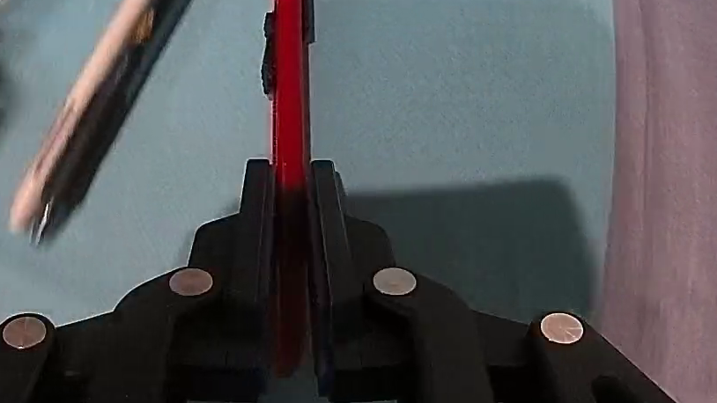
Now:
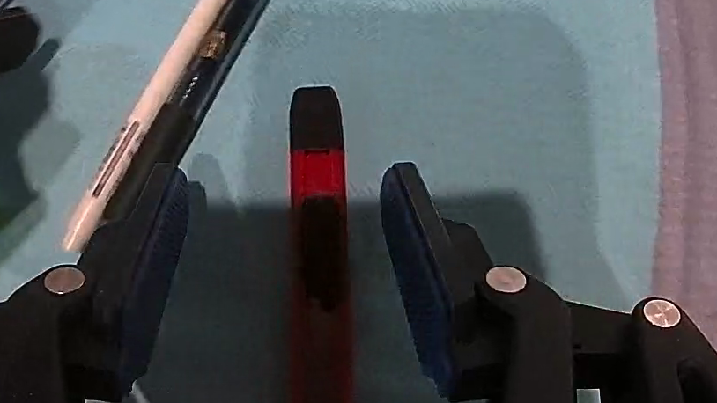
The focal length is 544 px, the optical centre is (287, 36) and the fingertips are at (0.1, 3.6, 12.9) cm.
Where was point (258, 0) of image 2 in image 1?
out of view
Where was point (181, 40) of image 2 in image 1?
[113, 28]
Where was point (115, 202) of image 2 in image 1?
[54, 180]
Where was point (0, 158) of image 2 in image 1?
out of view
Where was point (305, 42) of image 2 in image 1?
[235, 23]
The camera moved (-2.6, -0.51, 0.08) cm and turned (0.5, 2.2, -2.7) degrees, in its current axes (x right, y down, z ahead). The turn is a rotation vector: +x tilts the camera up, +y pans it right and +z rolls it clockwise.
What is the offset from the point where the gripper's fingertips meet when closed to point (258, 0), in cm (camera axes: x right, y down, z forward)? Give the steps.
Same point in image 1: out of view, so can't triangulate
Depth ≈ 15.8 cm
Right of the camera = (x − centre x) × depth / focal length = (258 − 287) × 15.8 / 544 = -0.8 cm
Down from the camera = (y − centre y) × depth / focal length = (0 − 36) × 15.8 / 544 = -1.0 cm
From the fingertips = (right, down, depth) − fingertips = (-0.8, -1.0, 15.8) − (0.1, 3.6, 12.9) = (-0.9, -4.6, 2.9) cm
Would closing now pinch that exact spot? no
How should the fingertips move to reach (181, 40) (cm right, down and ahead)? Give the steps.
Same point in image 1: (113, 28)
Lens distortion: small
Without the rotation = (113, 28) rotated by (-0.5, -2.2, 2.7) degrees = (90, 24)
Disparity in x = 90 − 181 = -91 px
Pixels from centre = 90 − 287 = -197 px
Depth = (focal length × move right − pixels from centre × move ahead) / disparity = (544 × (-2.6) − (-197) × 0.08) / (-91) = (-1414.4 − (-15.76)) / (-91) = -1398.64 / (-91) = 15.4 cm
Right of the camera = (x − centre x) × depth / focal length = (181 − 287) × 15.4 / 544 = -3.0 cm
Down from the camera = (y − centre y) × depth / focal length = (40 − 36) × 15.4 / 544 = 0.1 cm
From the fingertips = (right, down, depth) − fingertips = (-3.0, 0.1, 15.4) − (0.1, 3.6, 12.9) = (-3.1, -3.5, 2.5) cm
Would closing now pinch that exact spot? no
